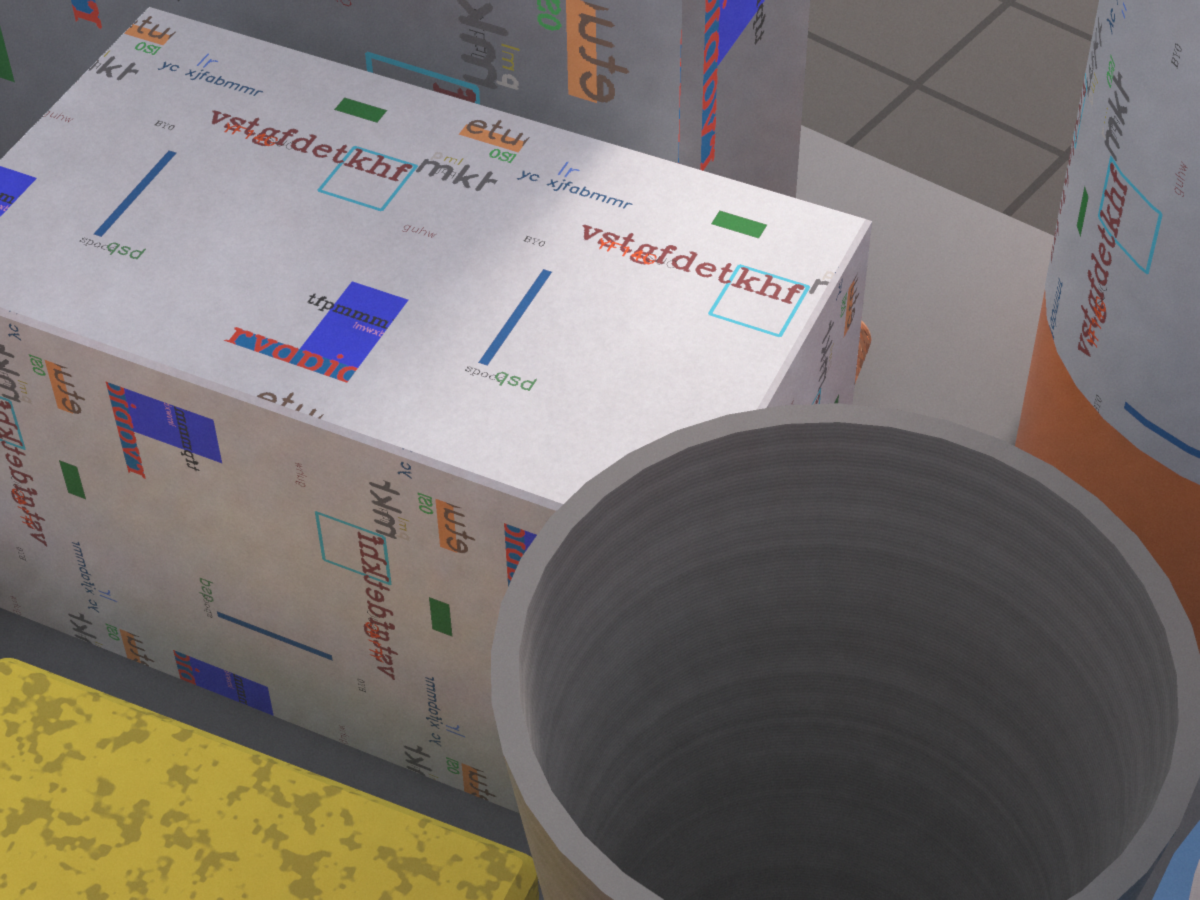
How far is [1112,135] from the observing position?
12.55 inches

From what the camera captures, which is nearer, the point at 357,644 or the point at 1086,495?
the point at 1086,495

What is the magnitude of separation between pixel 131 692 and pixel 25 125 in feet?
0.41

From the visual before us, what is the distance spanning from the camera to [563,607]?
257 millimetres

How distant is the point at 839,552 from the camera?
27.7cm

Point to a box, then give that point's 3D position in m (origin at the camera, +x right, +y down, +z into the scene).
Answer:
[357, 368], at (-0.033, -0.011, 0.303)

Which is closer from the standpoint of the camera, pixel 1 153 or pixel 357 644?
pixel 357 644

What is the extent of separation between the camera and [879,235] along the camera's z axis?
0.43 m

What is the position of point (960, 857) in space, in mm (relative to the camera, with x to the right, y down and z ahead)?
(48, 55, 301)

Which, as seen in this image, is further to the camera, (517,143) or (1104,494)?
(1104,494)

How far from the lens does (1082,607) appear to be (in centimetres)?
26.0

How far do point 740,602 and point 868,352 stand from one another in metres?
0.14

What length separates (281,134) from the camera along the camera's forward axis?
0.34 meters

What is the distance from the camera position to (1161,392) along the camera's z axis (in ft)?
1.09

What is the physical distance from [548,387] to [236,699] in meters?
0.09

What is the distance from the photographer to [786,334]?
1.005 feet

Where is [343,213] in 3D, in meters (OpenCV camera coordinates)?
(-0.037, -0.034, 0.324)
